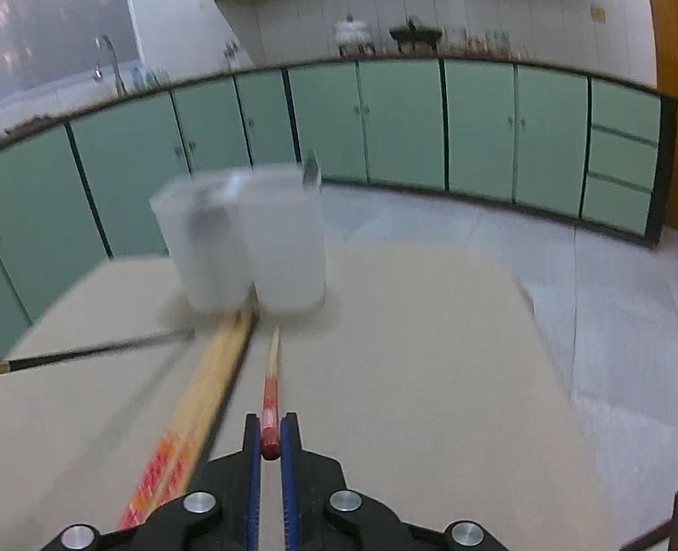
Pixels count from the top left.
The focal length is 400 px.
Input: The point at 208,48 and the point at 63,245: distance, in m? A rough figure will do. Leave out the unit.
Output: 1.75
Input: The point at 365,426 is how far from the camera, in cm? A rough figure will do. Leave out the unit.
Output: 26
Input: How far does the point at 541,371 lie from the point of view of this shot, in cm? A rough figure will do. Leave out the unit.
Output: 29
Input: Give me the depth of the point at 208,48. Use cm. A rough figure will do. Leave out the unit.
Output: 223
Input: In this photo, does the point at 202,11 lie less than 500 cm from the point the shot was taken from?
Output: Yes.
